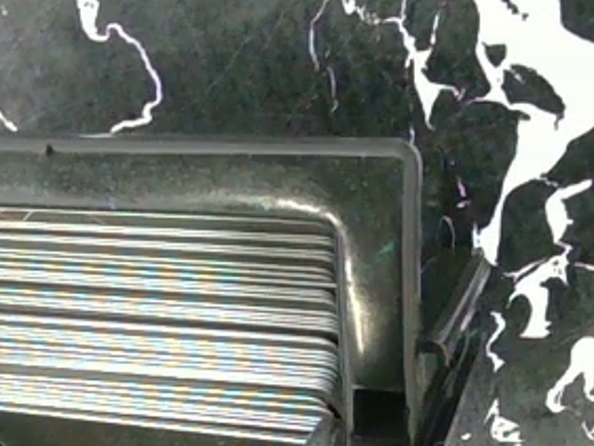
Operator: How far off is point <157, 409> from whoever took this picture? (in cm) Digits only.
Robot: 16.1
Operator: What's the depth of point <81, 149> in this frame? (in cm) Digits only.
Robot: 11.9
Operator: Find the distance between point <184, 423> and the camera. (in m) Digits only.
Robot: 0.161
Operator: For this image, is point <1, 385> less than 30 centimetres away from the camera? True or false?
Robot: true
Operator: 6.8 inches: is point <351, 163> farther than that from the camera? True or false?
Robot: false
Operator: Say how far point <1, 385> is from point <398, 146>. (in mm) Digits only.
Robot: 105
